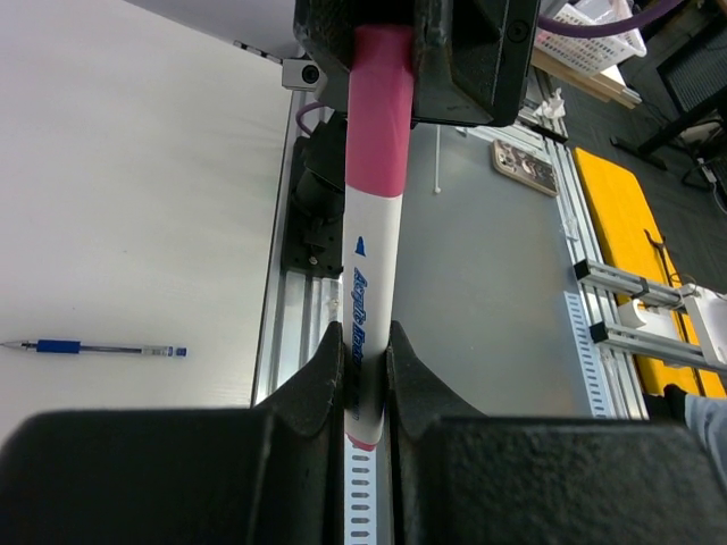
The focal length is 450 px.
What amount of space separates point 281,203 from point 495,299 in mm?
325

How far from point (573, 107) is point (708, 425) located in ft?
8.80

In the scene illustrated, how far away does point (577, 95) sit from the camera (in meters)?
3.27

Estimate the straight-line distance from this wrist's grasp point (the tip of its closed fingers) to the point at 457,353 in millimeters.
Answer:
432

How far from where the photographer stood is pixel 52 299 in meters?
0.38

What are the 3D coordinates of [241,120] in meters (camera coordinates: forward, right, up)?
(0.567, -0.165, 0.196)

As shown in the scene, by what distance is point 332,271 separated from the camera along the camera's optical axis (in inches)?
20.25

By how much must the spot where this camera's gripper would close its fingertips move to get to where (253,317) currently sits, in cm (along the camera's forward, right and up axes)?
(30.9, -11.8, -2.6)

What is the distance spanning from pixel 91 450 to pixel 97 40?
64.2 centimetres

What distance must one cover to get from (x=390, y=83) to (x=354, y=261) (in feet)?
0.13

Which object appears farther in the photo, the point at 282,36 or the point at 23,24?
the point at 282,36

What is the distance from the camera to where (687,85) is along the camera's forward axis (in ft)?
12.21

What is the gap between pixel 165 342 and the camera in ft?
1.34

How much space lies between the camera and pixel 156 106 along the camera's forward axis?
51.7 centimetres

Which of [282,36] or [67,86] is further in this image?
[282,36]

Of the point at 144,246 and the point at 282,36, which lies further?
the point at 282,36

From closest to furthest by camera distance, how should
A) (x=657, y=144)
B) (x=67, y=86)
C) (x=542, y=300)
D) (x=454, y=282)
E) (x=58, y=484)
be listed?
(x=58, y=484)
(x=67, y=86)
(x=454, y=282)
(x=542, y=300)
(x=657, y=144)

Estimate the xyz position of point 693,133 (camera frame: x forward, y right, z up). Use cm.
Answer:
(374.1, 274.8, 119.9)

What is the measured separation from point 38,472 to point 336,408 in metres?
0.06

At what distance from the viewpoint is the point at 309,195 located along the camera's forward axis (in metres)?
0.50

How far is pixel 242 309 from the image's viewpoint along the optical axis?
0.46 metres

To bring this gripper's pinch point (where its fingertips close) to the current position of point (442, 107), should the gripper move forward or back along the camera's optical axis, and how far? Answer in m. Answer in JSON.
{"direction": "back", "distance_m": 0.037}

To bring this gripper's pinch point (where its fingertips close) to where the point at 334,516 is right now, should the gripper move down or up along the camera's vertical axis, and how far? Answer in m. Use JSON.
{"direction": "down", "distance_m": 0.029}

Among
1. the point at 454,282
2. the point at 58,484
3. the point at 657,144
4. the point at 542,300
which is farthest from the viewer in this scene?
the point at 657,144

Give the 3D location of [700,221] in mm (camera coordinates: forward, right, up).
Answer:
(3325, 2493, 396)

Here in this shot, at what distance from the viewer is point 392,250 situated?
10.0 centimetres

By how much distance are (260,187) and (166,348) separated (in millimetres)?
221
